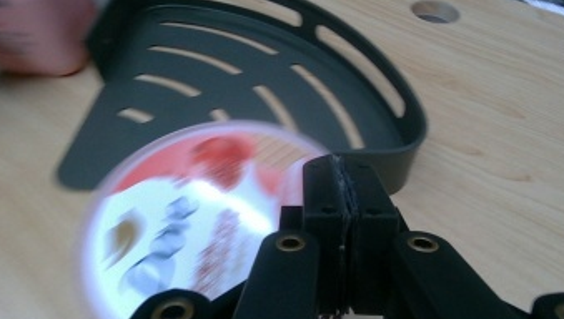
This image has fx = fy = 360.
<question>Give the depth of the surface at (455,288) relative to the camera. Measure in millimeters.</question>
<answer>Roughly 58 mm.</answer>
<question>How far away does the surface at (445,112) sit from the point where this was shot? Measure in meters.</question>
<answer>The camera is 0.266 m from the surface at (445,112).</answer>
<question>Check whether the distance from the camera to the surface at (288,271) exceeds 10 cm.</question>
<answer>no</answer>
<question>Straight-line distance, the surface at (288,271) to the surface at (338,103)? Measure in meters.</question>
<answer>Somewhere around 0.217 m.</answer>
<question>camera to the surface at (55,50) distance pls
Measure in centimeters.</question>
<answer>I'd estimate 27.3 cm.</answer>
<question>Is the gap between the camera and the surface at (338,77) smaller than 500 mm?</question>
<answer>yes</answer>
